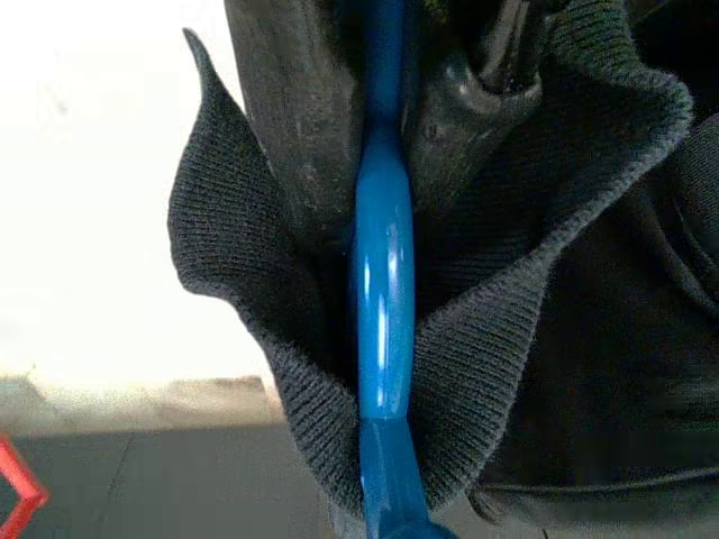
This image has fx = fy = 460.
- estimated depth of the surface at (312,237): 81 mm
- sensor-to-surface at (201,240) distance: 78 mm
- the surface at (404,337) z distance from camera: 70 mm
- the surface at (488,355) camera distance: 77 mm
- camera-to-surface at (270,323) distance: 74 mm
